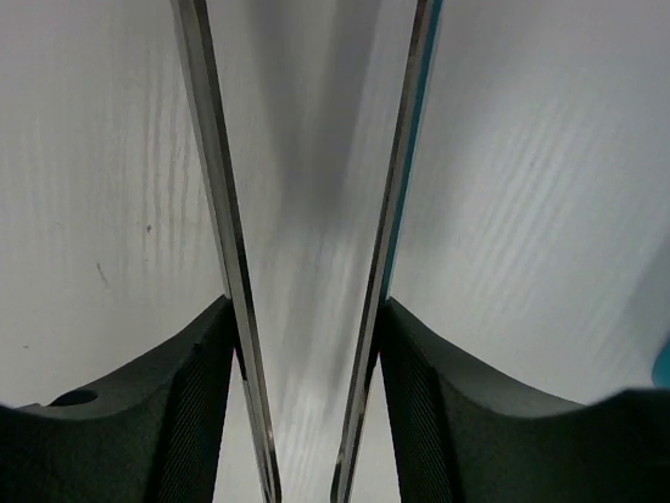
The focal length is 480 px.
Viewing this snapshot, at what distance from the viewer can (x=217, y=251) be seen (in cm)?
17.4

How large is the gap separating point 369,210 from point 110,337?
12.0cm

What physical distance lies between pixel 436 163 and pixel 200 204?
0.082 meters

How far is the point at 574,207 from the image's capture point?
16.4 centimetres

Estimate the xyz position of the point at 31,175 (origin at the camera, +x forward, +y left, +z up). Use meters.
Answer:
(0.162, 0.107, 0.026)

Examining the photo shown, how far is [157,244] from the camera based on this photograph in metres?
0.174

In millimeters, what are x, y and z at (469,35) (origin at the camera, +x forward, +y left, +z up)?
(140, -39, 63)

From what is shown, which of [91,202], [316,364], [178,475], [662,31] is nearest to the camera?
[178,475]

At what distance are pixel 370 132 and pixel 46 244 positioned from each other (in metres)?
0.127

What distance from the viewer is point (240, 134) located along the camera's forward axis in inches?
6.07

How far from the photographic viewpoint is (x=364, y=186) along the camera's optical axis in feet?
0.530

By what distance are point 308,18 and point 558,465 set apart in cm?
13.0

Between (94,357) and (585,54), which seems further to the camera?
(94,357)

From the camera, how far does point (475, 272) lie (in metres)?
0.176

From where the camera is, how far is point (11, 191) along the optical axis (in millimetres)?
165

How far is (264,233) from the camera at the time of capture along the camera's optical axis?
170 mm

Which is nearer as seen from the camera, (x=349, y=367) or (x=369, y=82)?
(x=369, y=82)
